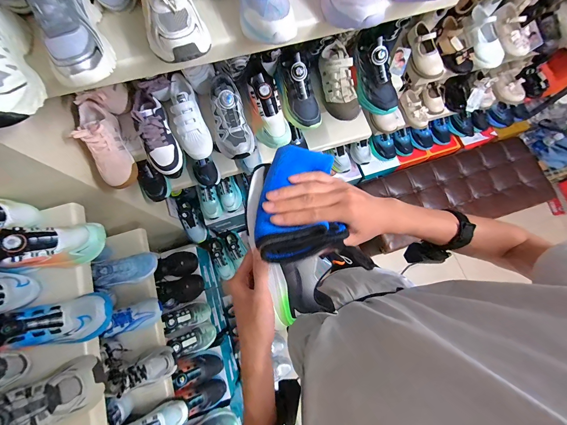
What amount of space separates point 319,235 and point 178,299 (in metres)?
0.992

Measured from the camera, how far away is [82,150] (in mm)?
649

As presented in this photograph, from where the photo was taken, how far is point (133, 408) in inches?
30.64

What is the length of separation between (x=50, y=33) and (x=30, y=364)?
64.8 cm

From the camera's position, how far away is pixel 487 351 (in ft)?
0.782

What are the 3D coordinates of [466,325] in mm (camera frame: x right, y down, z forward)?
(213, 132, 283)

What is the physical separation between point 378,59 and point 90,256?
90.9 centimetres

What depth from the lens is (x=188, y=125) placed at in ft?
2.184

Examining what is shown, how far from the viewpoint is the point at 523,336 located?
9.16 inches

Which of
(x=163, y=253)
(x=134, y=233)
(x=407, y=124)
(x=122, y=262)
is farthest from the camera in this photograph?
(x=163, y=253)

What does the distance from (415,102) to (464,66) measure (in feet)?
1.002

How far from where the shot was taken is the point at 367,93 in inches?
28.55

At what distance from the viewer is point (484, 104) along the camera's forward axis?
1.087 m

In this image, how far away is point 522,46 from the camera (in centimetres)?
77.3

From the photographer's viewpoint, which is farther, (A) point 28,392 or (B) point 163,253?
(B) point 163,253

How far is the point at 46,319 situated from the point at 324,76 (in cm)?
89.9

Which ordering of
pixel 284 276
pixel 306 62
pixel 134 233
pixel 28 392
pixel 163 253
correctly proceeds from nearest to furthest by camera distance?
pixel 284 276 < pixel 28 392 < pixel 306 62 < pixel 134 233 < pixel 163 253

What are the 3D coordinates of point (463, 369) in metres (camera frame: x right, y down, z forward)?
(0.158, 0.138, 0.213)

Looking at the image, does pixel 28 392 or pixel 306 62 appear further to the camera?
pixel 306 62

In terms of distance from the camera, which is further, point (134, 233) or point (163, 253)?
point (163, 253)

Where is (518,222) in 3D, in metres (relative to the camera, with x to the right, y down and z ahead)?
(1.529, 0.066, 1.581)

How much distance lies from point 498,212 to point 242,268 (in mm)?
1470

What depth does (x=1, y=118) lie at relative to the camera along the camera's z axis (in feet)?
1.217
